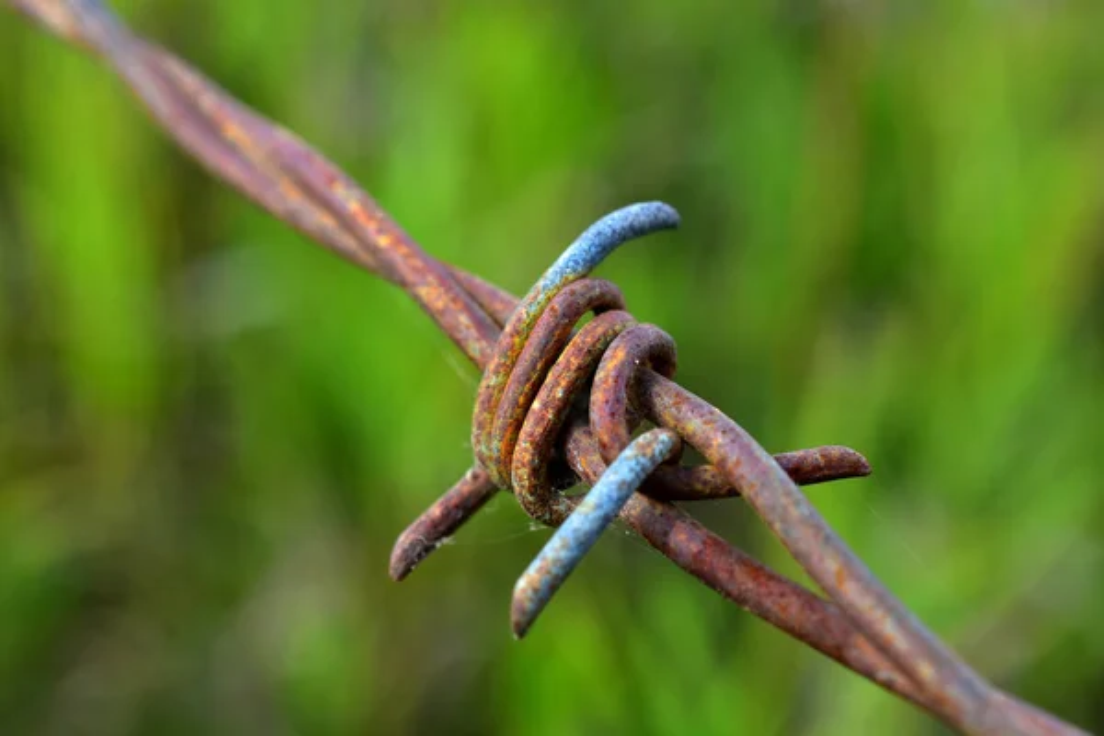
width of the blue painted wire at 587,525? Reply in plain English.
Edge to edge, the blue painted wire at 587,525 spans 0.2 cm.
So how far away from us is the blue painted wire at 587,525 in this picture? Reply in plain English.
From where the picture was taken, the blue painted wire at 587,525 is about 10.0 cm away.
